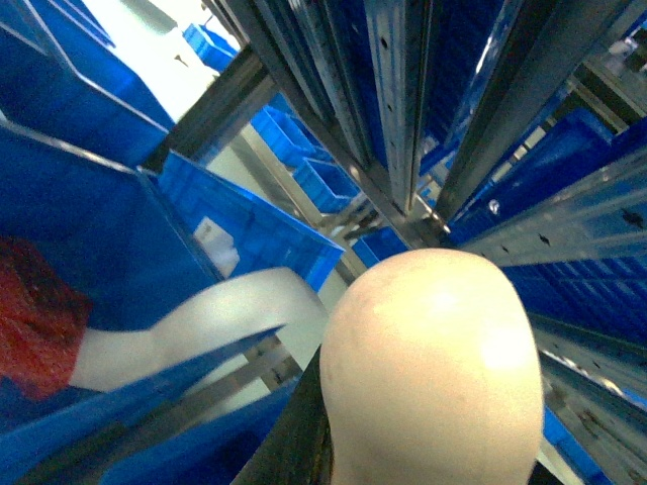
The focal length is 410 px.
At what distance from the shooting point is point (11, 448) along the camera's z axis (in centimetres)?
23.2

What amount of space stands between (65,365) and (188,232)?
268 mm

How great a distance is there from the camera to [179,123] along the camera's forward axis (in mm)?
853

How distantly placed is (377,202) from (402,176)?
0.195 m

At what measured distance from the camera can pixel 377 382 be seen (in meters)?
0.071

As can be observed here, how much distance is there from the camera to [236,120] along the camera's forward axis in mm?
878

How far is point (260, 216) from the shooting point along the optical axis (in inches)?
27.27

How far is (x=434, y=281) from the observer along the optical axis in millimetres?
78

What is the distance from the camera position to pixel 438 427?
0.221ft

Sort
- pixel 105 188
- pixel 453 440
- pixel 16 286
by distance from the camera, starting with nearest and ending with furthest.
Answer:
pixel 453 440 < pixel 16 286 < pixel 105 188

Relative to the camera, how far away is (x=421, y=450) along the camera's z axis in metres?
0.067

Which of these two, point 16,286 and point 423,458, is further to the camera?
point 16,286

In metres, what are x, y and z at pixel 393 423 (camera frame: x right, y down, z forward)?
(0.010, 0.029, 0.069)

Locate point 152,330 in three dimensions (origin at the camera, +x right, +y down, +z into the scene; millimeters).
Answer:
(-264, 116, 591)

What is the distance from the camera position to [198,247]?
68.0 centimetres

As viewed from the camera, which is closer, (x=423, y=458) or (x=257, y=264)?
(x=423, y=458)

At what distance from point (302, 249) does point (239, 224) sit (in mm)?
117

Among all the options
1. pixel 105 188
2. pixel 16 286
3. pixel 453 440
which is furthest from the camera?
pixel 105 188

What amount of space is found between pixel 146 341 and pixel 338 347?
58.3 cm

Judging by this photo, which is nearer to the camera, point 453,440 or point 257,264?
point 453,440

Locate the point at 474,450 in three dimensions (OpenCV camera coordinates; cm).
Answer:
(2.3, 3.3, 6.7)

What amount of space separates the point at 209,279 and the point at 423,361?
1.976ft

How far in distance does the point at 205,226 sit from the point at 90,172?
7.67 inches
